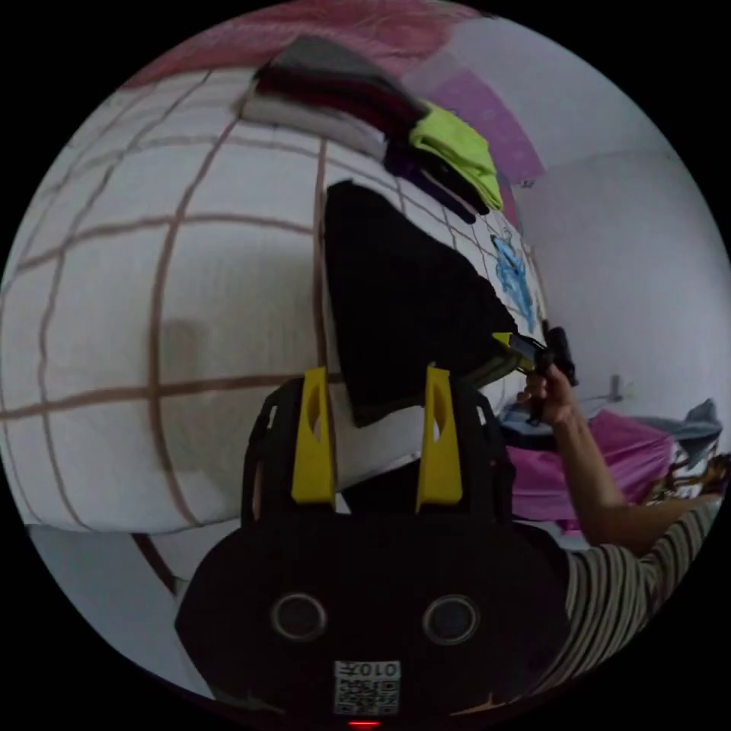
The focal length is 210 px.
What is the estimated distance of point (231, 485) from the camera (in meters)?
0.181

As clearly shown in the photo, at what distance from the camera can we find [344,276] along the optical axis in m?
0.259

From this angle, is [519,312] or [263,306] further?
[519,312]

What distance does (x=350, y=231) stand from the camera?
260 millimetres

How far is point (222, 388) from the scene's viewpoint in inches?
7.31

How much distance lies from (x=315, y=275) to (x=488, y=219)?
97.5 cm

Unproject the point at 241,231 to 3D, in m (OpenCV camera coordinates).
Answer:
(-0.156, -0.171, 0.197)

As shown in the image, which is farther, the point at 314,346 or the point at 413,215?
the point at 413,215

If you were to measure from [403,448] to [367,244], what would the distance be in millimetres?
317

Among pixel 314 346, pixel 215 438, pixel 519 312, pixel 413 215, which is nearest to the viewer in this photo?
pixel 215 438

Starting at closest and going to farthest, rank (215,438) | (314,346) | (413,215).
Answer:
(215,438), (314,346), (413,215)

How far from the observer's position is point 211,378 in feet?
0.588

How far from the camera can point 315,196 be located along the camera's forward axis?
26.0 cm

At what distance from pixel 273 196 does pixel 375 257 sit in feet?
0.577

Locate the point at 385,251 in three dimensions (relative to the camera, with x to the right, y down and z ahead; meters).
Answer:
(0.022, -0.172, 0.273)

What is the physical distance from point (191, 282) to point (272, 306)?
0.319 feet

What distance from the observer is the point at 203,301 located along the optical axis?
0.576ft

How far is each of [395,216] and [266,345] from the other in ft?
0.906

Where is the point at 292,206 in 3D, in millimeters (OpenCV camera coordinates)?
(-111, -236, 236)

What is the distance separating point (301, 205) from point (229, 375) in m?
0.256

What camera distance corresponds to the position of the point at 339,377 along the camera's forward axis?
10.55 inches

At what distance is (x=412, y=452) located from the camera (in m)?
0.353

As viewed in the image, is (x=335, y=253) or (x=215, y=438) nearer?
(x=215, y=438)
